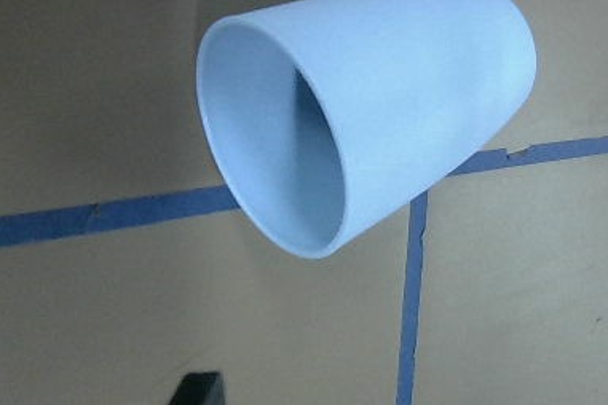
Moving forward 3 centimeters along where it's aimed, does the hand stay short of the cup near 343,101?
Yes.
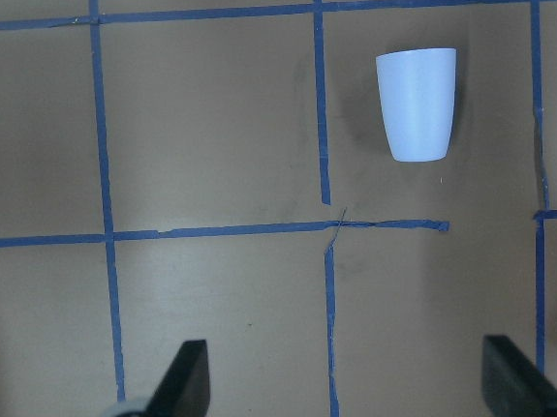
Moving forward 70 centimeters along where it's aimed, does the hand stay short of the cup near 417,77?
No.
